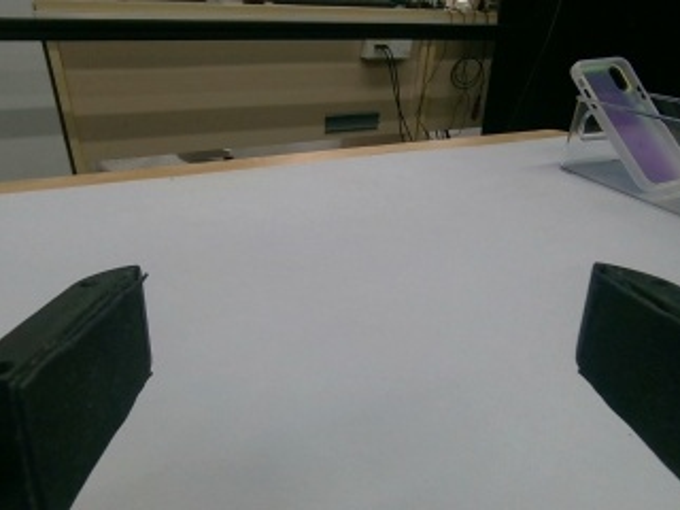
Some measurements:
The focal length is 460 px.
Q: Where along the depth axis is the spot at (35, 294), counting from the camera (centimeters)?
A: About 25 cm from the camera.
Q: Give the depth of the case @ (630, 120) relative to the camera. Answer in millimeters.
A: Roughly 426 mm.
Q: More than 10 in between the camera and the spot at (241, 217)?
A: Yes
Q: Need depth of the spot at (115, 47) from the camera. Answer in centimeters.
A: The spot at (115, 47) sits about 122 cm away.
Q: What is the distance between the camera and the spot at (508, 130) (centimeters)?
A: 154 cm.
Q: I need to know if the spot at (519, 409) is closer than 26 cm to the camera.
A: Yes
